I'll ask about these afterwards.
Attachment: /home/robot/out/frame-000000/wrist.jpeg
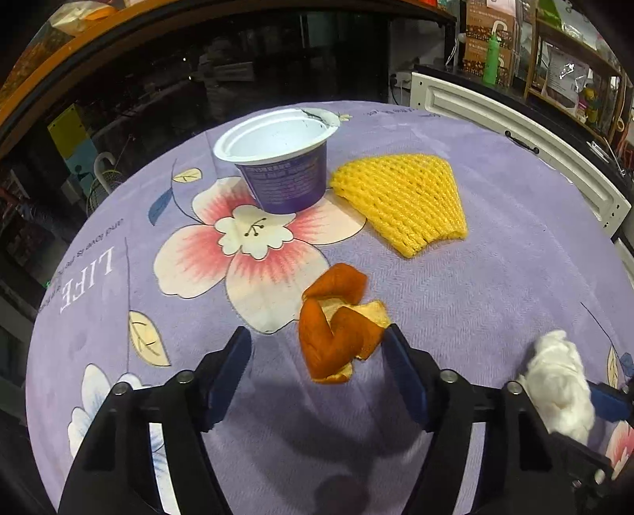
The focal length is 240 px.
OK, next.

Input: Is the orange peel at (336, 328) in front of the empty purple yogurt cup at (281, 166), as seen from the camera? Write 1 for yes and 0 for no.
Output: 1
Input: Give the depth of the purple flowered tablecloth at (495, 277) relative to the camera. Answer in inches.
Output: ~5.3 in.
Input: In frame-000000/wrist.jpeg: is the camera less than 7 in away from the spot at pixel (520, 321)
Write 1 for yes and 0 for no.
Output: 1
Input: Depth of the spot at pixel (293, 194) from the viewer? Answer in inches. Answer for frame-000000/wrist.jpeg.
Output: ~6.6 in.
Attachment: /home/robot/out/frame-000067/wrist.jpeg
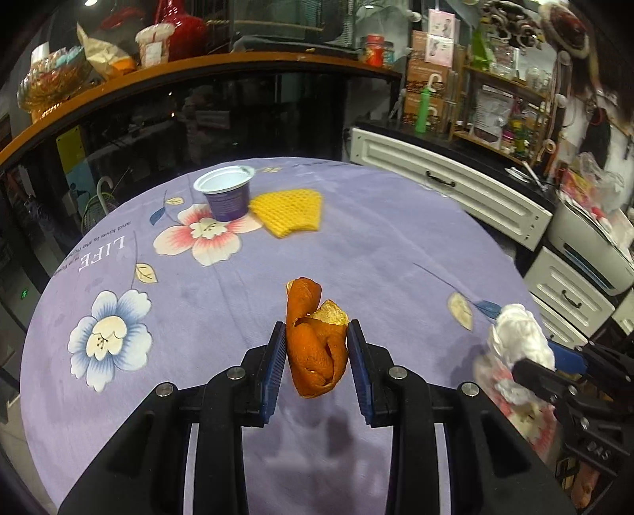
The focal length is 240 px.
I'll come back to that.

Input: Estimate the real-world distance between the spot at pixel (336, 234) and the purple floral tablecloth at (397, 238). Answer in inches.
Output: ~3.2 in.
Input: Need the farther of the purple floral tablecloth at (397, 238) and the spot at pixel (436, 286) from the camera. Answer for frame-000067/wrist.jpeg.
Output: The purple floral tablecloth at (397, 238).
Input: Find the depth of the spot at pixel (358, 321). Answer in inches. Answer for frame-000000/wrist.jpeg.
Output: ~4.5 in.
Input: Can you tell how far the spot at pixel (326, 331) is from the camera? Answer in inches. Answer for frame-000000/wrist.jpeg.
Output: ~4.2 in.
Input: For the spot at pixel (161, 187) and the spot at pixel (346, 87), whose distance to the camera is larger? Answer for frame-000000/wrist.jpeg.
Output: The spot at pixel (346, 87).
